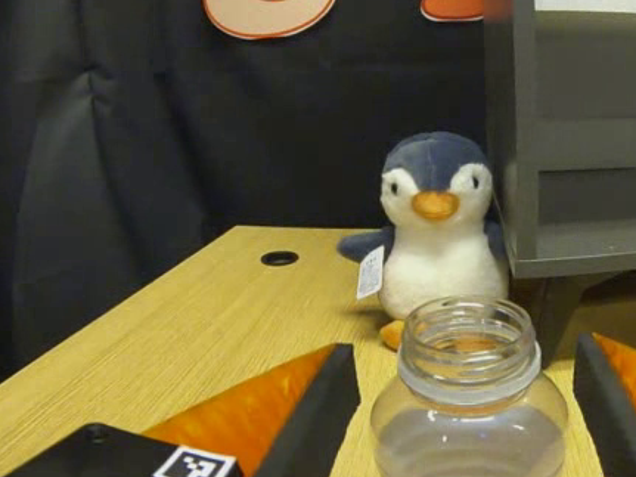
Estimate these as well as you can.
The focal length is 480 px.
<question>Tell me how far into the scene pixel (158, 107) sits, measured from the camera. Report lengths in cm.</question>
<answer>90.7</answer>
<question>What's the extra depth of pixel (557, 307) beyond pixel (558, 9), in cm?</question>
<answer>11.8</answer>
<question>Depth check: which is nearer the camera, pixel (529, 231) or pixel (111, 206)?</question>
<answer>pixel (529, 231)</answer>
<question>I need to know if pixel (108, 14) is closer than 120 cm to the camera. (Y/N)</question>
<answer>Y</answer>
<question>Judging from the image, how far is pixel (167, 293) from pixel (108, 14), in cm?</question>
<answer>62.3</answer>
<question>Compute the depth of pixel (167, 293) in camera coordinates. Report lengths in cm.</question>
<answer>63.5</answer>
